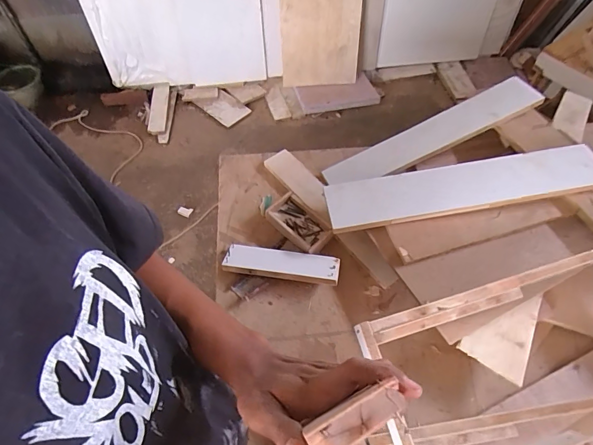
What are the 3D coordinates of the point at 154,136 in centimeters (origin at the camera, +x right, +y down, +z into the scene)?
(-70.5, -42.5, 182.8)

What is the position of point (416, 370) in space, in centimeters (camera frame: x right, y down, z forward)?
(22.7, 27.9, 69.7)

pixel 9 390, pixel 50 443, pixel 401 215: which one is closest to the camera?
pixel 9 390

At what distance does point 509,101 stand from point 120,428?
998mm

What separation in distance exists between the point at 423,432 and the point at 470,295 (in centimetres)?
22.9

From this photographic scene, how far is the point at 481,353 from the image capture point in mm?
637

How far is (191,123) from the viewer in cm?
194.4

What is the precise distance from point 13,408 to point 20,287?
6.5cm

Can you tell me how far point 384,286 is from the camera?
2.513 ft

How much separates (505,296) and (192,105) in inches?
68.92

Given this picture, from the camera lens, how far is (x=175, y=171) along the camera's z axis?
67.09 inches

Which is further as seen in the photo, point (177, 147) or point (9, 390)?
point (177, 147)

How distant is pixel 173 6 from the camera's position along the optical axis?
1.655 m

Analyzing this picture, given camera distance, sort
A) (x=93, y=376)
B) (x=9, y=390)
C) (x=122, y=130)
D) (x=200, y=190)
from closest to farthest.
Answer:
(x=9, y=390), (x=93, y=376), (x=200, y=190), (x=122, y=130)

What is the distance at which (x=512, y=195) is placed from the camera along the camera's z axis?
0.758 m

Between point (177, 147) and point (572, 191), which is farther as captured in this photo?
point (177, 147)

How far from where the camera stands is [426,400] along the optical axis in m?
0.665

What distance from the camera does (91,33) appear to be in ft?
5.766

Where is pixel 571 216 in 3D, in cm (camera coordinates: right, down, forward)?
(56.1, -1.2, 75.2)

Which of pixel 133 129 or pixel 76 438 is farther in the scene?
pixel 133 129

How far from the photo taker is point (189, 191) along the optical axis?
1.668m

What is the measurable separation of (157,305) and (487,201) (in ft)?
2.217

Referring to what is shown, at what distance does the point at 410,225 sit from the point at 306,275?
9.34 inches
